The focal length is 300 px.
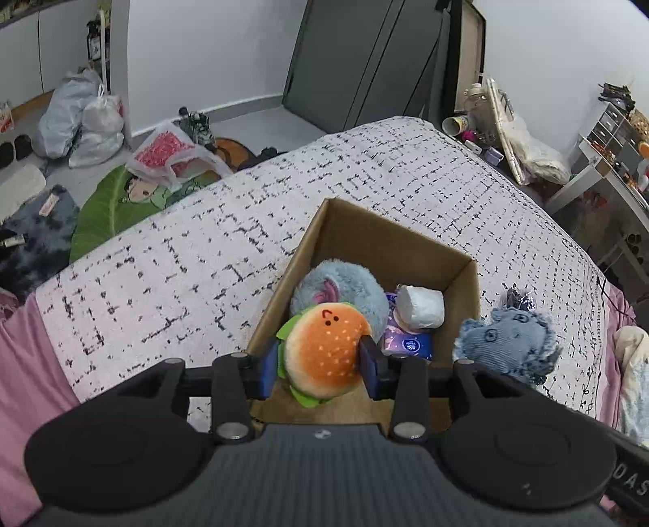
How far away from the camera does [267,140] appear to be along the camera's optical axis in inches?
51.74

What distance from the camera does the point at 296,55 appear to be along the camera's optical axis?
4.379 ft

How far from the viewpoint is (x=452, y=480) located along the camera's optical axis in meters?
0.045

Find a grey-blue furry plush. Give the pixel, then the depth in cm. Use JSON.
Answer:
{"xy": [345, 288], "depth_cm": 22.7}

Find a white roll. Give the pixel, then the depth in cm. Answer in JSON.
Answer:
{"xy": [420, 306], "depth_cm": 25.3}

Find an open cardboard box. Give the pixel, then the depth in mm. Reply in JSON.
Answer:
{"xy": [390, 247], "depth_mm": 279}

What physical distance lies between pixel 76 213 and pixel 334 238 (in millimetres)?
998

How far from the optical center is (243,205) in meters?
0.352

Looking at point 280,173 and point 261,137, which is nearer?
point 280,173

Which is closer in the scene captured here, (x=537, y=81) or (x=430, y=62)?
(x=537, y=81)

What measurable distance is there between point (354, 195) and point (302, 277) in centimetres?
22.1

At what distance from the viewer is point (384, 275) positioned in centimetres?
30.1

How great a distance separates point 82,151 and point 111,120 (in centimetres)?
17.9

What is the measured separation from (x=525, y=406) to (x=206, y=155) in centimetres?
111.6

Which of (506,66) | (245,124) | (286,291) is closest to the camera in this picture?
(286,291)

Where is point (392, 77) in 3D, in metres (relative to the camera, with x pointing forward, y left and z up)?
(1.117, -0.317, 0.860)

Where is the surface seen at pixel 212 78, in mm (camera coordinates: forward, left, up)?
(1102, 495, 874)

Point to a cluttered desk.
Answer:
[623,186]

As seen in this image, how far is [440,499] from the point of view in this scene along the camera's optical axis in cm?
4.0

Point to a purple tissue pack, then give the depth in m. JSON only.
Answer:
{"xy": [408, 343], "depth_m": 0.259}

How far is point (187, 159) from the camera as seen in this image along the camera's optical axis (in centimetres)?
94.2

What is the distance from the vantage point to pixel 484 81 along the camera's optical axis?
0.717 m

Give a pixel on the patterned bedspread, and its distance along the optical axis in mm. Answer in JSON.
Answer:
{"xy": [203, 264], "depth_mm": 291}
